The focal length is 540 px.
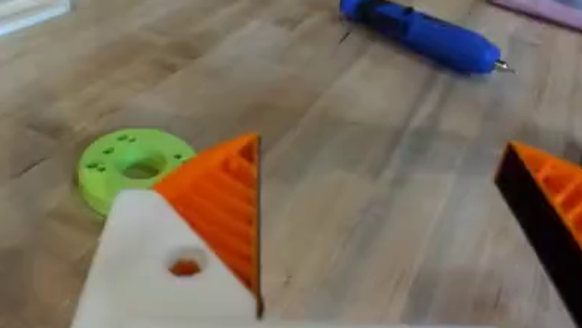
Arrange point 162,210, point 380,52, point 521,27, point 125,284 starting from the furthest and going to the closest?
point 521,27 → point 380,52 → point 162,210 → point 125,284

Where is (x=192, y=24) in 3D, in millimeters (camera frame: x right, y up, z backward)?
(-120, 169, -640)

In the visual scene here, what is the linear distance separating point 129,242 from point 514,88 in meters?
0.61

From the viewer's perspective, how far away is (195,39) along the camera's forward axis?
61.1 cm

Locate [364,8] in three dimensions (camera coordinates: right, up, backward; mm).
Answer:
(94, 200, -691)

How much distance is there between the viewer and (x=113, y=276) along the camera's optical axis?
0.11 meters

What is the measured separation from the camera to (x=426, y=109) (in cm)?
57.4

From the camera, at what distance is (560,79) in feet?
2.23

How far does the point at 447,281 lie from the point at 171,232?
0.31m

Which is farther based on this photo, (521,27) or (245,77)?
(521,27)

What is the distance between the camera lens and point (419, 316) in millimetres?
364

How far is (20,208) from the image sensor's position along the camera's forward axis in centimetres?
37.6

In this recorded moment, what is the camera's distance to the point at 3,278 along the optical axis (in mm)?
331

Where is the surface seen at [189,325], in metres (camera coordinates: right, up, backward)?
(-0.018, -0.029, -0.098)

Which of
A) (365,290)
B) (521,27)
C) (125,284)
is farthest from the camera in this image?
(521,27)

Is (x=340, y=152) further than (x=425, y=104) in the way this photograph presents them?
No

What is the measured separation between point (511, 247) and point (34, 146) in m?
0.39

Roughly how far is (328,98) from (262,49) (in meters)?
0.11

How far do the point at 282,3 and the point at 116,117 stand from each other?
34.4cm

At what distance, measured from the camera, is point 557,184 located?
0.508 feet

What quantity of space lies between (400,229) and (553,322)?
11.5 centimetres

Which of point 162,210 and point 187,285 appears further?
point 162,210

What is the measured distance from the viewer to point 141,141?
0.42m
